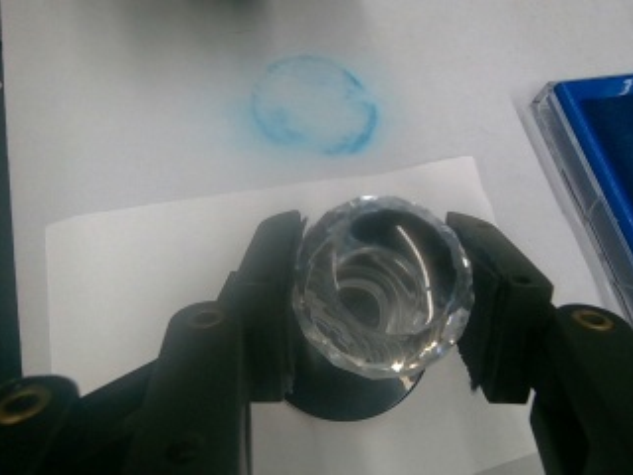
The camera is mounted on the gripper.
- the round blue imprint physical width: 0.05 metres
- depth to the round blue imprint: 0.17 metres
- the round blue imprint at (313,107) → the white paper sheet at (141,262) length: 0.08 metres
